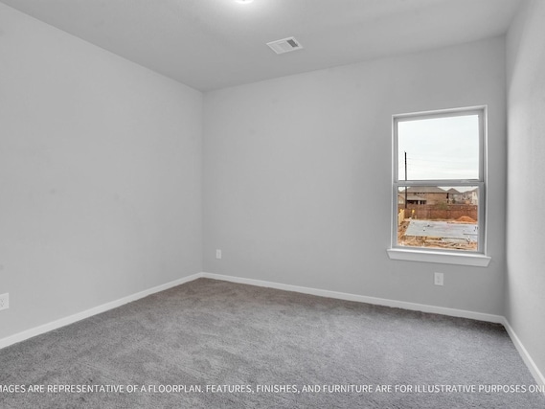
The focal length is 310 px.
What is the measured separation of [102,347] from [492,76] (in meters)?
3.96

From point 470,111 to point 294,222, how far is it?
7.01 ft

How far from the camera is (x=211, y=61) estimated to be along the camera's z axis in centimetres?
337

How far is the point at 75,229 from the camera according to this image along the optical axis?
2.89 meters

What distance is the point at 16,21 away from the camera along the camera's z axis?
97.1 inches

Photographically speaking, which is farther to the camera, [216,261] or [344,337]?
[216,261]

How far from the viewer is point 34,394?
183 centimetres

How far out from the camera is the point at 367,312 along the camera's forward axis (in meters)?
3.01

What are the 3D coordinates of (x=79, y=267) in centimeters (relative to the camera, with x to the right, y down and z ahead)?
(-177, 58, 292)

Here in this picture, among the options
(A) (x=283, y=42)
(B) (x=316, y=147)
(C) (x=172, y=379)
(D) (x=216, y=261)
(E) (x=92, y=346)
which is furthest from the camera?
(D) (x=216, y=261)

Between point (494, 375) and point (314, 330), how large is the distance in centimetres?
127

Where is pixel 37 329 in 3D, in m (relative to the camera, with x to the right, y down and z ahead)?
(-1.89, 1.02, 2.60)

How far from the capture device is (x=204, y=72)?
3.65 metres

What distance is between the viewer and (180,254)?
4058 mm

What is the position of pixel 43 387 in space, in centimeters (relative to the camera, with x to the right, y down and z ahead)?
(-135, 108, 189)

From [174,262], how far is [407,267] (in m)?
2.74

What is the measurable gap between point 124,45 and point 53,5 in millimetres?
664

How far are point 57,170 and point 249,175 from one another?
2.00 m

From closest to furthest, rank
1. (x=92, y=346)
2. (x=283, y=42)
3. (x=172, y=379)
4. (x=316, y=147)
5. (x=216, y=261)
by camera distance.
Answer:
(x=172, y=379) → (x=92, y=346) → (x=283, y=42) → (x=316, y=147) → (x=216, y=261)

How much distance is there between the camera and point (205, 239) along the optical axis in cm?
439

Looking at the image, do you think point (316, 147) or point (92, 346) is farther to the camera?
point (316, 147)

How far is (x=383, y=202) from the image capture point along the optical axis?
3204mm

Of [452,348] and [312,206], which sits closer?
[452,348]
